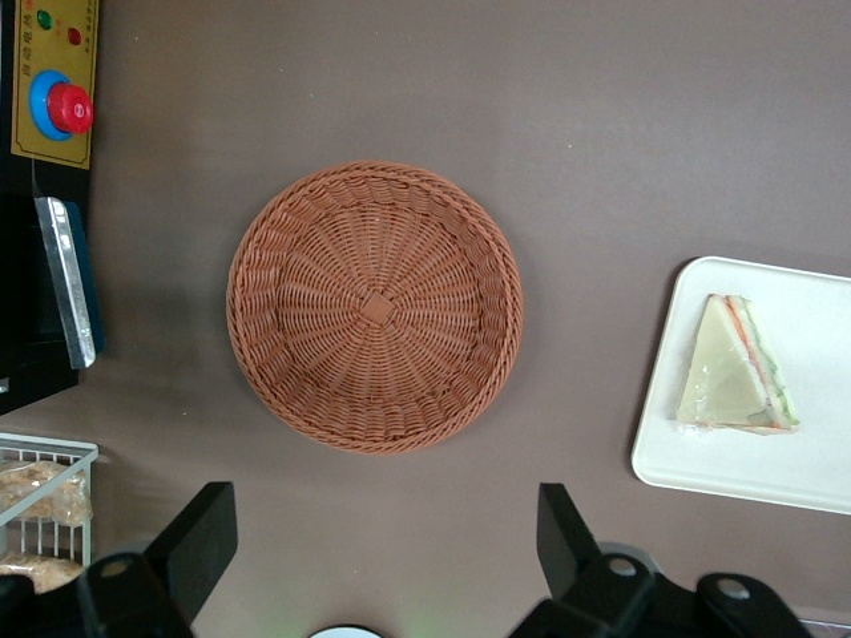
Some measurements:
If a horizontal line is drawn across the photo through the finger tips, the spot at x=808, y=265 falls above it.
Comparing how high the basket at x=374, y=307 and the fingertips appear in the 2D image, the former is higher.
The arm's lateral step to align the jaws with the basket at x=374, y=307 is 4 centimeters to the left.
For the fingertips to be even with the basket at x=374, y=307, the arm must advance 39 centimeters.
